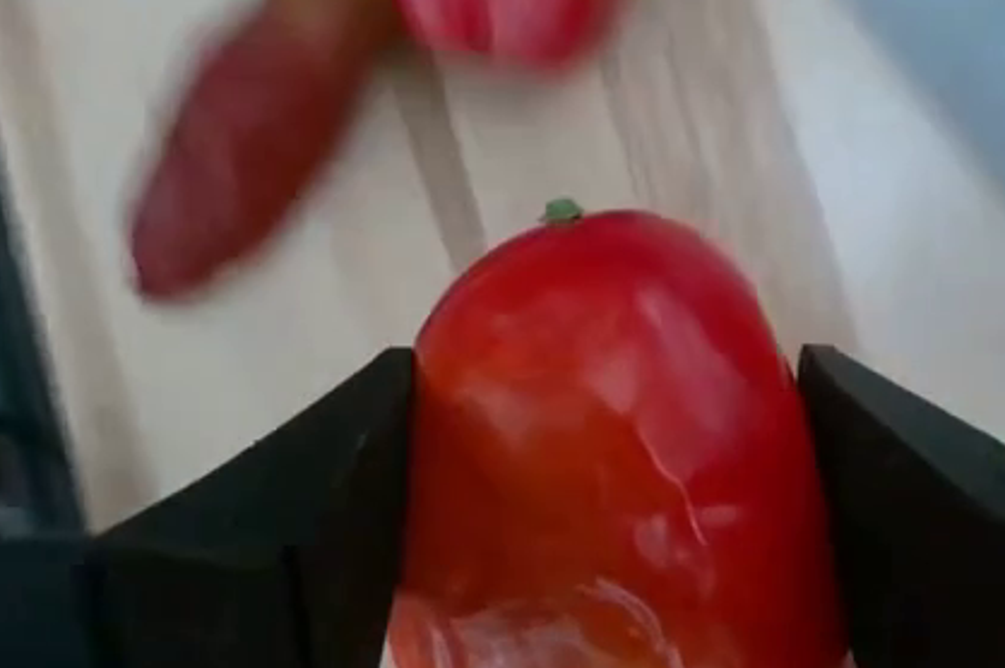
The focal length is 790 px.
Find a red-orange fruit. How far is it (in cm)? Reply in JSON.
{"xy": [607, 464], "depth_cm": 7.7}
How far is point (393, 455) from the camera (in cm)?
8.7
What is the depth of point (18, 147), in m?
0.233
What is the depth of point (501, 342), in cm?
8.5
